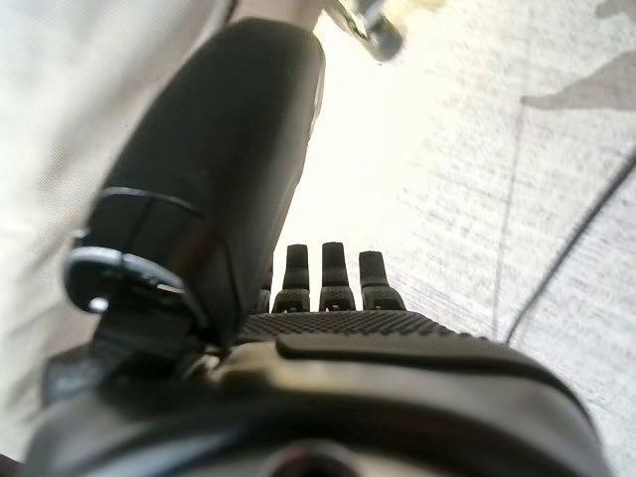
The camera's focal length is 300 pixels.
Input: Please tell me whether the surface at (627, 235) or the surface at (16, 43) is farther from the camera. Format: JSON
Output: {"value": "surface at (627, 235)"}
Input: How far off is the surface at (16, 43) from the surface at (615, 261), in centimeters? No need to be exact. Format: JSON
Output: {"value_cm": 93}
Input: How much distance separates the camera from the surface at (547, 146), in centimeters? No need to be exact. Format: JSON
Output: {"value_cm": 51}
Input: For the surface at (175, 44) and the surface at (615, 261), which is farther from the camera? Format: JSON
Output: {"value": "surface at (615, 261)"}
